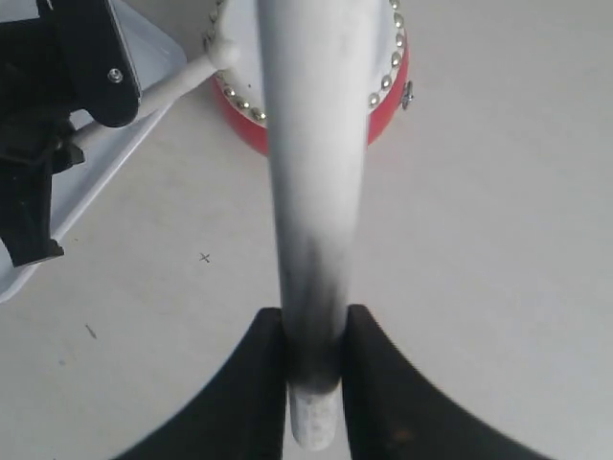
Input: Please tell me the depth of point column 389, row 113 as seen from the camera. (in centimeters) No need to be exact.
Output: 31
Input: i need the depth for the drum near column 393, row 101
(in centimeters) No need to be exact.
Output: 31
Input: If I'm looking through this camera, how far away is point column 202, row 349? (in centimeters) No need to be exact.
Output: 37
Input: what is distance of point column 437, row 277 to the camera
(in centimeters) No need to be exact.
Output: 36
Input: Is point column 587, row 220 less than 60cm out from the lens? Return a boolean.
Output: True
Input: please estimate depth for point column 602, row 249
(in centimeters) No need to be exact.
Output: 36
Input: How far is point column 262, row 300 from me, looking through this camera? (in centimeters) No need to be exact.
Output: 37
